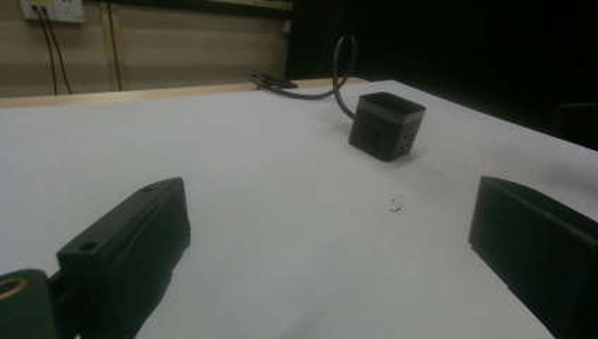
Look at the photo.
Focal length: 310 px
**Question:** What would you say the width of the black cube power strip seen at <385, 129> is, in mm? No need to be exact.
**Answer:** 74

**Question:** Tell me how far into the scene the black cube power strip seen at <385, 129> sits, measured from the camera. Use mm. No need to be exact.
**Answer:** 322

